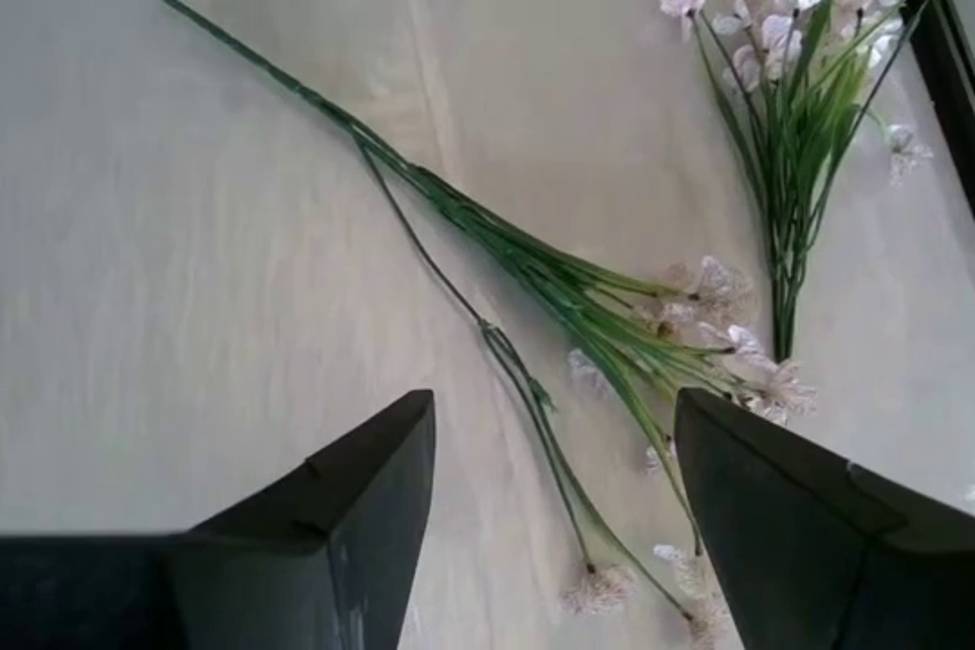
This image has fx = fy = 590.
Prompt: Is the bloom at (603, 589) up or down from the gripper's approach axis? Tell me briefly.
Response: It's down in the gripper's frame.

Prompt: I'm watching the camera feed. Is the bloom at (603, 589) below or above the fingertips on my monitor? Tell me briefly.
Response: The bloom at (603, 589) appears below the fingertips in the image.

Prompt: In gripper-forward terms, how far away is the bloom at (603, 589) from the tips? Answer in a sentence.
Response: Ignoring sideways offset, the bloom at (603, 589) is ahead of the fingertips along the gripper's axis by 0.101 meters.

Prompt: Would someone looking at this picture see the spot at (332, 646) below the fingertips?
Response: Yes.

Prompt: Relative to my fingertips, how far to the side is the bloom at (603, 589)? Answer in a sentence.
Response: The horizontal offset in the image from the tool tip to the bloom at (603, 589) is 0.036 meters right.

